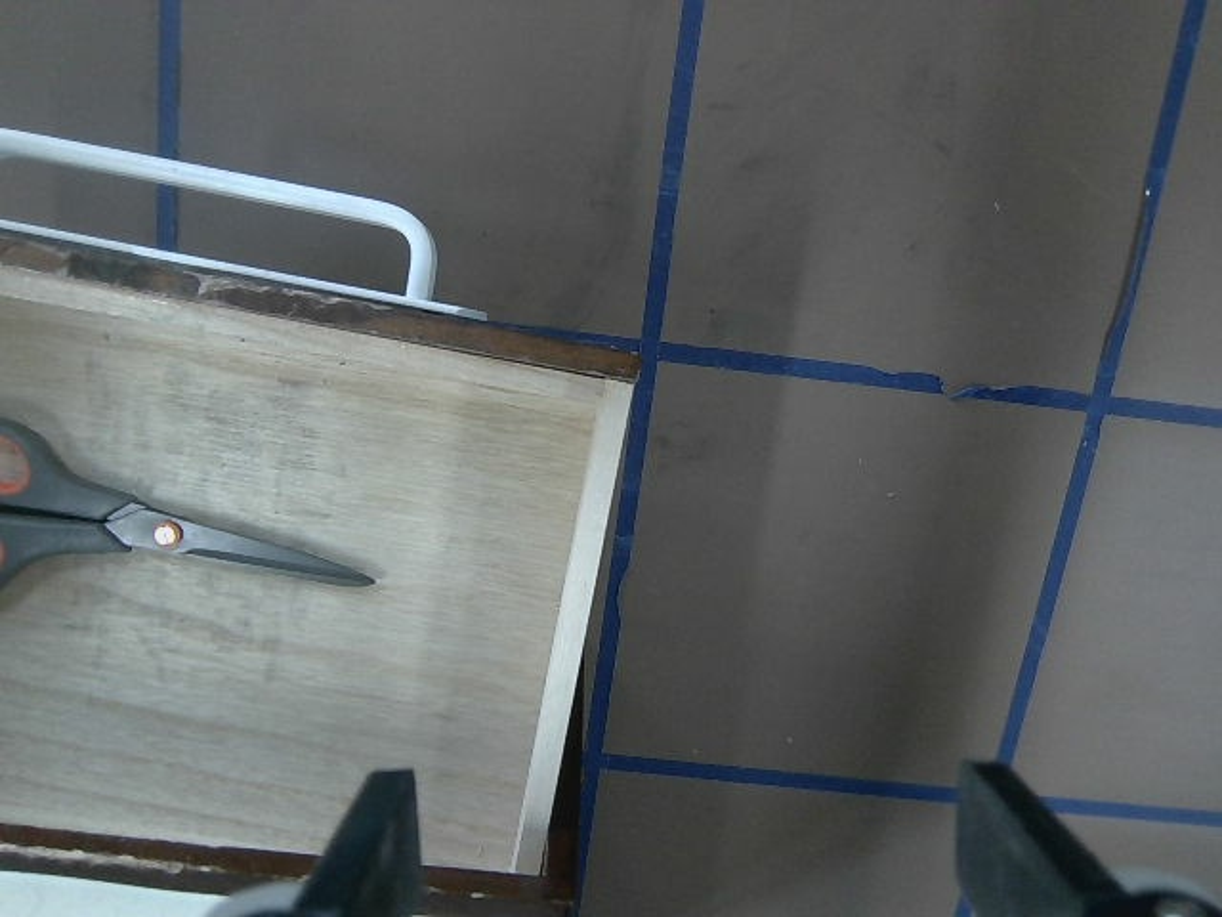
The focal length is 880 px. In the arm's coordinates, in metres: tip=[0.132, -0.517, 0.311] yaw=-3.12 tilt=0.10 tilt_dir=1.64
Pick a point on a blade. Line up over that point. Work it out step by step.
Blade: at (138, 526)
Where the gripper would land: (636, 455)
Gap right in the image ≈ -0.195 m
Gap up in the image ≈ 0.000 m
Image right, in the arm's axes = (cos(yaw), sin(yaw)) = (cos(-3.12), sin(-3.12)) = (-1.000, -0.022)
Image up, in the arm's axes = (-sin(yaw), cos(yaw)) = (0.022, -1.000)
Move = gap right × image right + gap up × image up = -0.195 × (-1.000, -0.022) + 0.000 × (0.022, -1.000) = (0.195, 0.004) m
Target = tip + move = (0.132, -0.517) + (0.195, 0.004) = (0.327, -0.513) m
Length of the move = √(0.195² + 0.004²) = 0.195 m
Lined up to begin with (within 0.02 m)? 0.195 ≥ 0.02, so no
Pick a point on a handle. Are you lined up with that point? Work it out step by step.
Handle: at (20, 144)
Where the gripper would land: (636, 455)
Gap right in the image ≈ -0.210 m
Gap up in the image ≈ 0.139 m
Image right, in the arm's axes = (cos(yaw), sin(yaw)) = (cos(-3.12), sin(-3.12)) = (-1.000, -0.022)
Image up, in the arm's axes = (-sin(yaw), cos(yaw)) = (0.022, -1.000)
Move = gap right × image right + gap up × image up = -0.210 × (-1.000, -0.022) + 0.139 × (0.022, -1.000) = (0.213, -0.134) m
Target = tip + move = (0.132, -0.517) + (0.213, -0.134) = (0.345, -0.651) m
Length of the move = √(0.213² + (-0.134)²) = 0.252 m
Lined up (within 0.02 m)? 0.252 ≥ 0.02, so no
